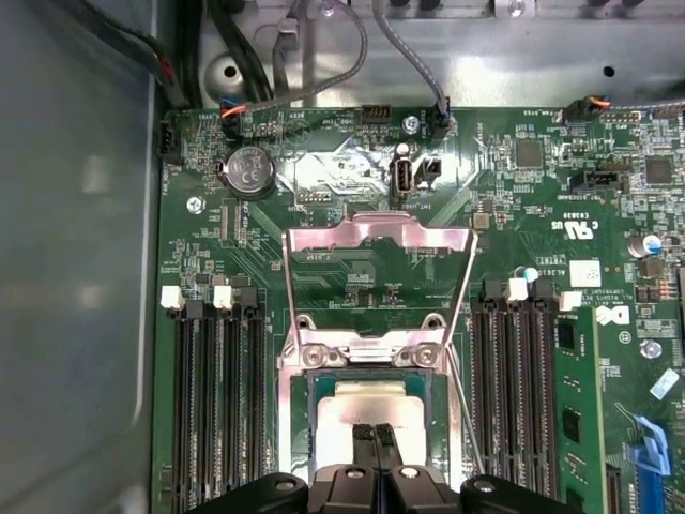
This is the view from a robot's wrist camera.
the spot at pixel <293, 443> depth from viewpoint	175 mm.
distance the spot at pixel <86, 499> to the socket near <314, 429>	80 mm.
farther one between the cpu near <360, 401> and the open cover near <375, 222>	The cpu.
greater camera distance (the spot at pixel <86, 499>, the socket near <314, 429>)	The socket near <314, 429>.
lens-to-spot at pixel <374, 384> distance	171 mm.
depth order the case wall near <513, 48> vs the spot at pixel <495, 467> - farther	The case wall near <513, 48>.
